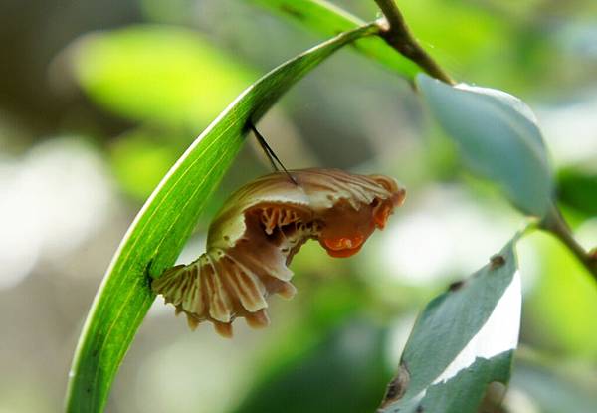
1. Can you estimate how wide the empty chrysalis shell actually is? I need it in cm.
Approximately 1.4 cm.
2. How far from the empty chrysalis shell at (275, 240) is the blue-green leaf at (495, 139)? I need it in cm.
Approximately 3.5 cm.
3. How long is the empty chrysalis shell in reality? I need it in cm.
Approximately 3.0 cm.
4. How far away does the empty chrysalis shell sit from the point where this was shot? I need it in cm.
Approximately 17.8 cm.
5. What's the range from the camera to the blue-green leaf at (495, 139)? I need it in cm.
Approximately 15.6 cm.
